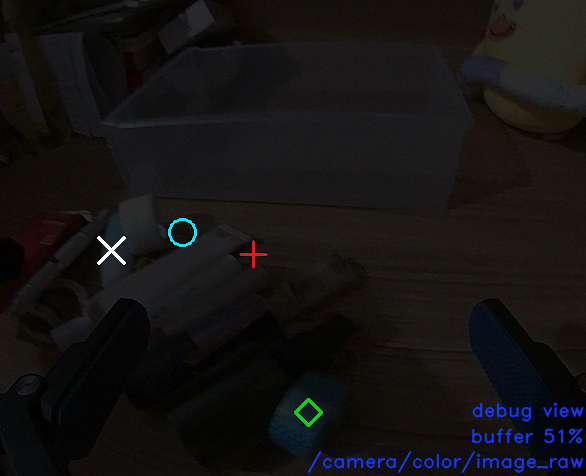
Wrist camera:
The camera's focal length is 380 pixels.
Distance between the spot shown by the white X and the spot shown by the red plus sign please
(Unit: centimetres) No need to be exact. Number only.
10
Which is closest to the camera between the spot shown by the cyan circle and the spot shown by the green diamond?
spot shown by the green diamond
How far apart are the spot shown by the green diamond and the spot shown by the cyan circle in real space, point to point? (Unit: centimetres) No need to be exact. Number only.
18
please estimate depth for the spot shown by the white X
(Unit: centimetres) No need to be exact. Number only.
24
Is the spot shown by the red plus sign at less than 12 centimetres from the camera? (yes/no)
no
